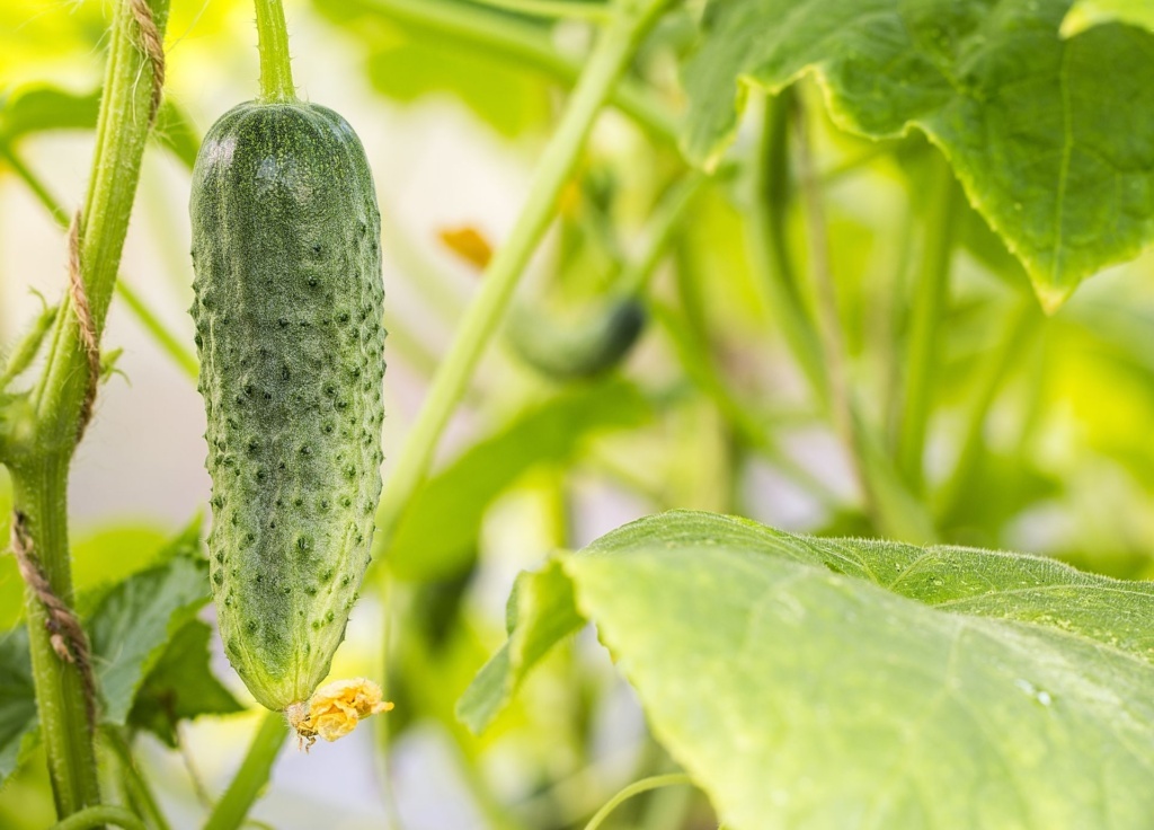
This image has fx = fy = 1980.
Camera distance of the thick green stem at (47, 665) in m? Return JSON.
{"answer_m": 0.342}
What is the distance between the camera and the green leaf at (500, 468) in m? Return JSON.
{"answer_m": 0.554}
